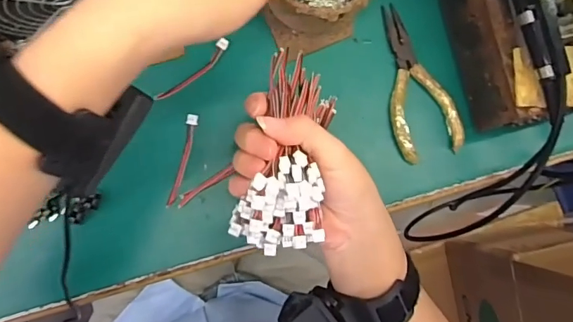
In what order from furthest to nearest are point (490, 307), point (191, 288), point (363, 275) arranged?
point (490, 307) > point (191, 288) > point (363, 275)

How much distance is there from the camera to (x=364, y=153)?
39.2 centimetres

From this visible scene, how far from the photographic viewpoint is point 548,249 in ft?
2.456

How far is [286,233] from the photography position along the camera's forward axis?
29.9 cm

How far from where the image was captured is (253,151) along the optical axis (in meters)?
0.285

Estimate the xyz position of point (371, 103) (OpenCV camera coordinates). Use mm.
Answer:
(72, -48, 391)

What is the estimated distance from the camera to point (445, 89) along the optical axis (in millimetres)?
387

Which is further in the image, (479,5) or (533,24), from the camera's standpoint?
(479,5)

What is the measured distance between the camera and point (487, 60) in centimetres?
34.1

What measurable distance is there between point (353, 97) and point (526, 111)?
0.441 feet

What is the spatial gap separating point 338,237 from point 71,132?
179 millimetres

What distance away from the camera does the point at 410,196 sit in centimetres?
38.1

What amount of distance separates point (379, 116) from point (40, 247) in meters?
0.311

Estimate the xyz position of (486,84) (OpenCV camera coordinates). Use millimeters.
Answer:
(152, -58, 352)

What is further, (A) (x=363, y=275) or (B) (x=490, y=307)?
(B) (x=490, y=307)

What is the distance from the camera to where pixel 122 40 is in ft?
0.639

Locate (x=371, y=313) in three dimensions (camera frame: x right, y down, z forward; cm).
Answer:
(6.0, 10.8, 32.7)

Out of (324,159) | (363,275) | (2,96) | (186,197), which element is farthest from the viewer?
(186,197)

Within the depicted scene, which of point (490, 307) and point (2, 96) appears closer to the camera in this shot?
point (2, 96)

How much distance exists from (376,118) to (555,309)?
1.487 feet

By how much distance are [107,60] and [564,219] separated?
3.084 feet

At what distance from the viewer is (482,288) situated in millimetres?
772

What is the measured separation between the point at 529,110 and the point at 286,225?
0.616 feet
